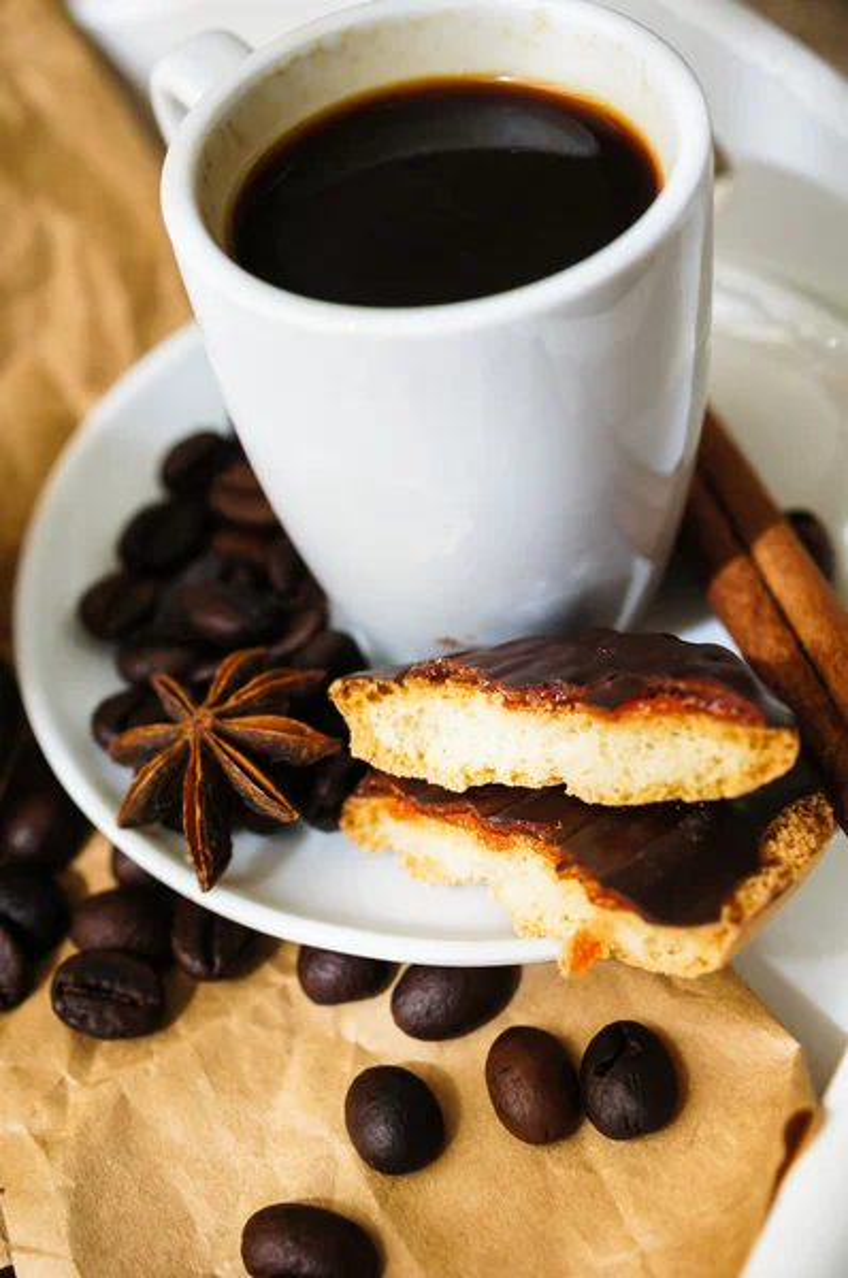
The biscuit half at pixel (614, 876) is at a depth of 0.198 meters.
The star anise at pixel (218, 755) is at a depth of 0.233 meters.
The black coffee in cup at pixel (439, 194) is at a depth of 0.216 meters.
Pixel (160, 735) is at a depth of 0.237 meters.
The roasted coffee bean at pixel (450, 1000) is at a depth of 0.224 meters.
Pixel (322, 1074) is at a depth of 0.226 meters.
